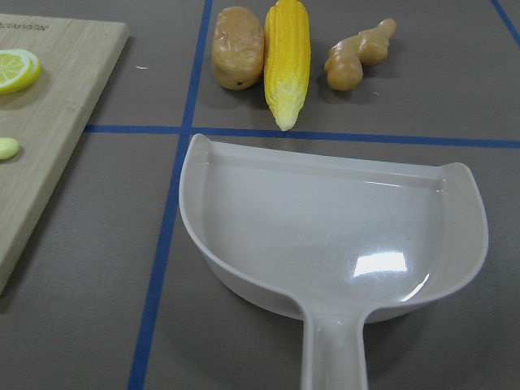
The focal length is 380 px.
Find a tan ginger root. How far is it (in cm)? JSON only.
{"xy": [366, 48], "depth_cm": 39.4}
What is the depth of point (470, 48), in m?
0.467
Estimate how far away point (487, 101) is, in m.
0.407
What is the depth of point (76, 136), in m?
0.328
